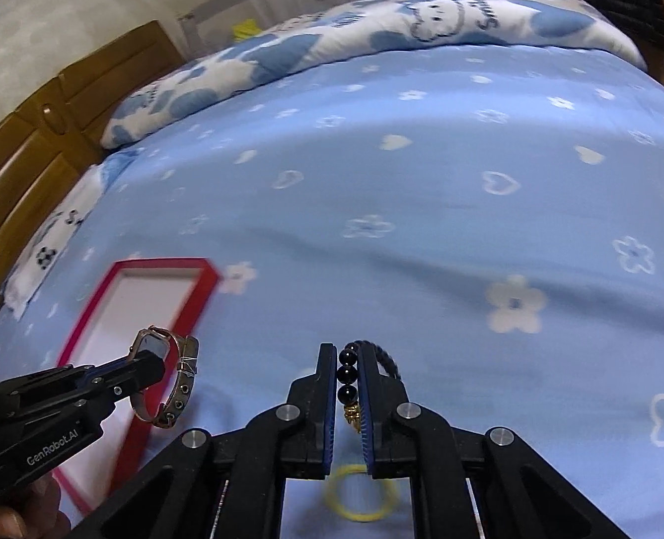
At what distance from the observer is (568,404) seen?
0.128 metres

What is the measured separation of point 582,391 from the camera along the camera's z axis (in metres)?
0.128

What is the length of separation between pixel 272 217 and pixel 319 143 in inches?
5.96

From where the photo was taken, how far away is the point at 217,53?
957 millimetres

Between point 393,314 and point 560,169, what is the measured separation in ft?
0.795

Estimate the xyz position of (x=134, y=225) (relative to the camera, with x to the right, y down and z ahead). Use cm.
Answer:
(-37.5, -8.4, 48.7)

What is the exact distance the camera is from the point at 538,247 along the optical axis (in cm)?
20.2

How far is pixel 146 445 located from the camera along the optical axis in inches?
7.67

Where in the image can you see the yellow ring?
(359,493)

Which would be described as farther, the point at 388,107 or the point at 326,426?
the point at 388,107

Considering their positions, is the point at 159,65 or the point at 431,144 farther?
the point at 159,65

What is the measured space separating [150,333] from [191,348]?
0.047 meters

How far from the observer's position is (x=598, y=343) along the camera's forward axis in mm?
140

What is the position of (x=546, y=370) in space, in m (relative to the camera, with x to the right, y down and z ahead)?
(0.133, 0.062, 0.148)

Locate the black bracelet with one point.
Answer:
[346,374]

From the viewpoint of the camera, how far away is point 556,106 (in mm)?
315

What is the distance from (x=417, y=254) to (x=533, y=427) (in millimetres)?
157

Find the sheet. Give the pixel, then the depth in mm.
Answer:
[435,181], 286 mm

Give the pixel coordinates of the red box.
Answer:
(134, 325)

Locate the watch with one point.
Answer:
(166, 379)

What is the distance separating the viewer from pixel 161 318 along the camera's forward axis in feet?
0.963

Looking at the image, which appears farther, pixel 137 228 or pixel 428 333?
pixel 137 228
